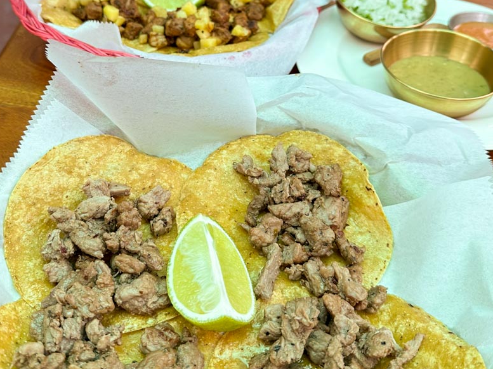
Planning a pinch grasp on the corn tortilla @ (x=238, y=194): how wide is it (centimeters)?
12.3cm
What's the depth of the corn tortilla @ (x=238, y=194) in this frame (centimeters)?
41.3cm
